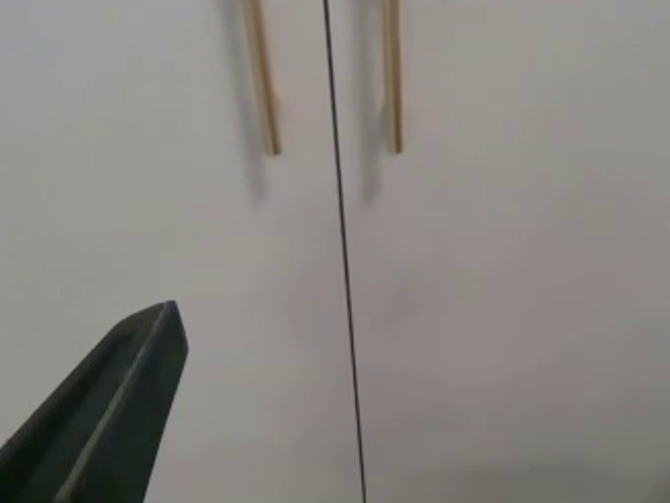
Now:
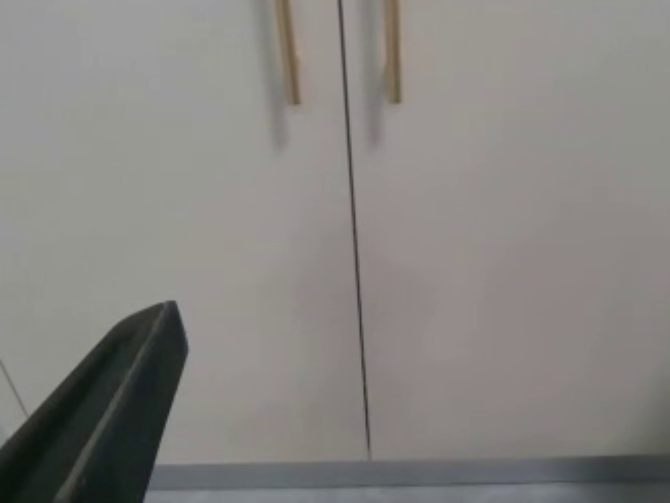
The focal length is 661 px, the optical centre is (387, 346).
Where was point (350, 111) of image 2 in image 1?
[341, 159]
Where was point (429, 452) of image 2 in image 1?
out of view
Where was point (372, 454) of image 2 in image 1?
out of view
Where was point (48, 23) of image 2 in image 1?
out of view
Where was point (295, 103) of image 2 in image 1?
[275, 152]
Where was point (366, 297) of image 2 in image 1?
[362, 364]
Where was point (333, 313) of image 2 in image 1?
[324, 382]
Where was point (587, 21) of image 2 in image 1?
[631, 54]
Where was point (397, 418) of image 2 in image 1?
[397, 488]
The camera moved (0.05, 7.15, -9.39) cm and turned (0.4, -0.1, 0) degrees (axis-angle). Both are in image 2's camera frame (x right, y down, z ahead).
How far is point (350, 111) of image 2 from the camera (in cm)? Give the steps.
Match in image 1: (341, 159)
Lens distortion: small
Without the rotation = (341, 159) rotated by (-0.4, 0.1, 0) degrees = (342, 164)
Disparity in y = 164 - 111 = 53 px
Pixels from centre = 164 - 346 = -182 px
Depth = (focal length · move down - pixels from centre · move ahead) / disparity = (661 · 7.15 - (-182) · (-9.39)) / 53 = (4726.15 - 1708.98) / 53 = 3017.17 / 53 = 56.9 cm
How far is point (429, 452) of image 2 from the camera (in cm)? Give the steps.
Match in image 1: out of view, so can't triangulate
Depth ≈ 84.8 cm
